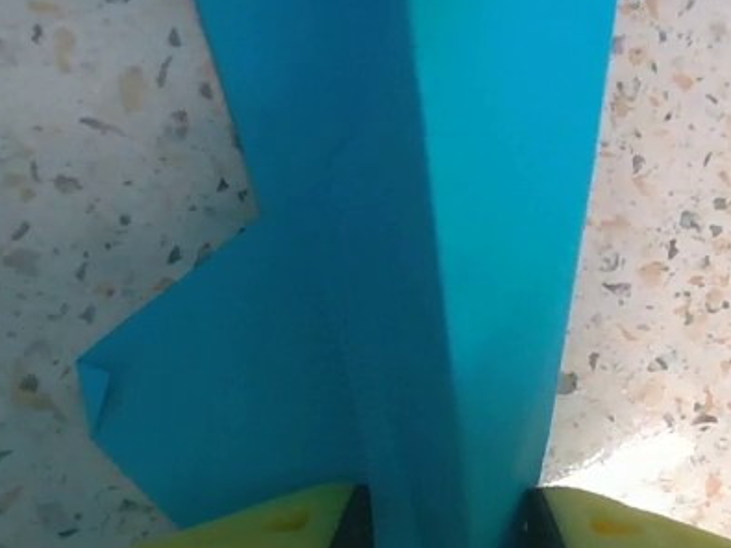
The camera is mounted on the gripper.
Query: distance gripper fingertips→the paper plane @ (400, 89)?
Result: 2.2 in
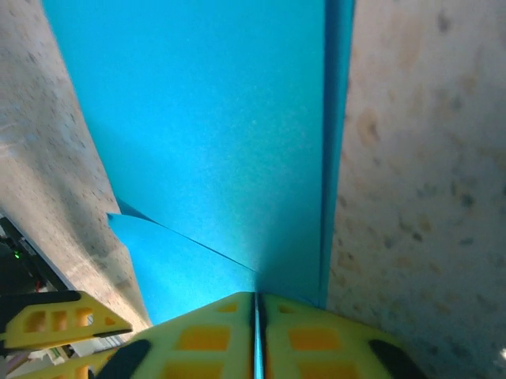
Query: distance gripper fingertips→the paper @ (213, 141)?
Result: 2.0 in
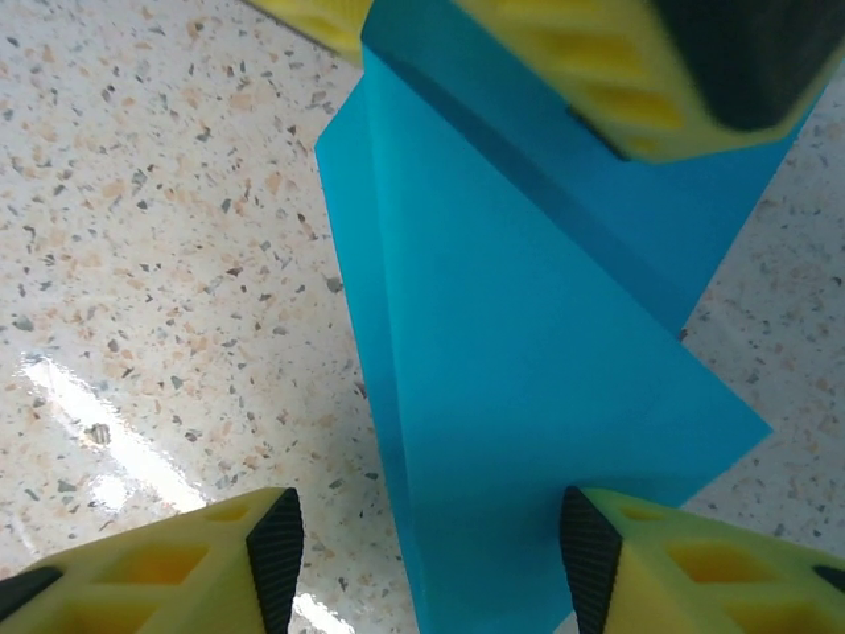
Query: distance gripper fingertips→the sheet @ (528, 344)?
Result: 1.4 in
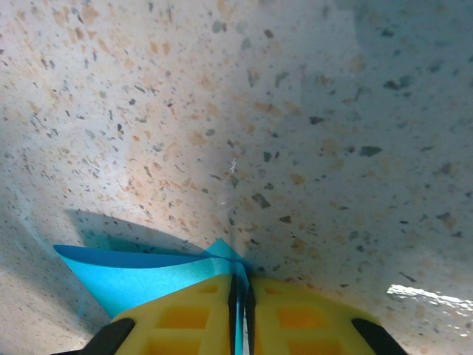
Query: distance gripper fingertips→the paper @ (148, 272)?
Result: 1.4 in
